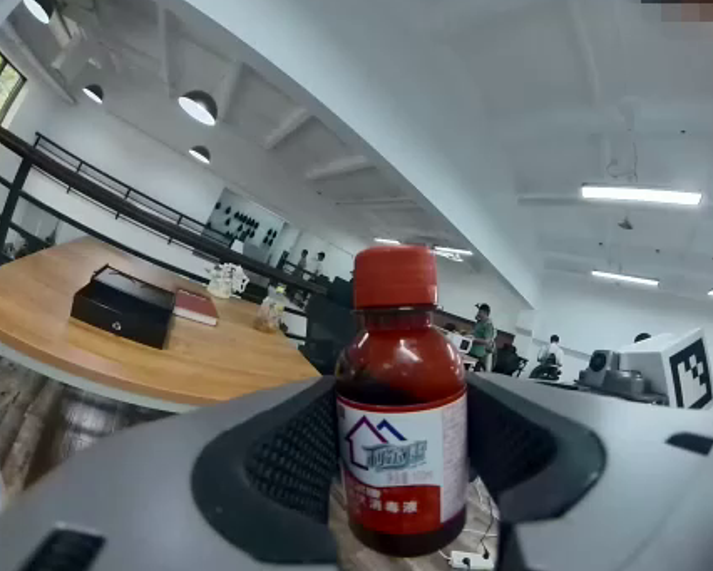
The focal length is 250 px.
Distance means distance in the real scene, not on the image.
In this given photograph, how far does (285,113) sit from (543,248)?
243.87 inches

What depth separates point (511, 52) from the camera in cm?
153.5

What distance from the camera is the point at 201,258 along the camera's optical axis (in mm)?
6348

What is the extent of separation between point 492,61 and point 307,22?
1.887m

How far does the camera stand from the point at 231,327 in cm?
98.2

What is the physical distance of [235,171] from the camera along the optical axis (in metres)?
6.117

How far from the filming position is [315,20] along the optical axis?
1314 mm

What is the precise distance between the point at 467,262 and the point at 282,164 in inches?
229.14

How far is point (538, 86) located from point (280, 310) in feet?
10.342

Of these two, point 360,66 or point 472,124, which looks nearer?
point 360,66

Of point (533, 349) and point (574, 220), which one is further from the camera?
point (533, 349)

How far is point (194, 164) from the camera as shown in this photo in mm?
5776

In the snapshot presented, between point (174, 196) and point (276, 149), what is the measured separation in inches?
116.29

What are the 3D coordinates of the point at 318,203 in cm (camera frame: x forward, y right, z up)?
(766.3, -122.7, 254.9)

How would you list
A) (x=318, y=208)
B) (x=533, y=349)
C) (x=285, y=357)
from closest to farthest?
(x=285, y=357) < (x=533, y=349) < (x=318, y=208)

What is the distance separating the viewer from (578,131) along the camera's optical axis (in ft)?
6.234

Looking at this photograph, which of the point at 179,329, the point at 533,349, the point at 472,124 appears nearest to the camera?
the point at 179,329

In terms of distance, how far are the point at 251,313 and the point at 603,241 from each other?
215.44 inches

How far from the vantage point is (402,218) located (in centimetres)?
668.5

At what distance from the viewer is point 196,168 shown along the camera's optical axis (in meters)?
5.838

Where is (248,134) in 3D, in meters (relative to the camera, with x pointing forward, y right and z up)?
(5.623, -2.896, 3.748)

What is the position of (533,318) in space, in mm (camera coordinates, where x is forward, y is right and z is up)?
(4912, 3937, -879)

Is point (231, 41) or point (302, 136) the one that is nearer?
point (231, 41)
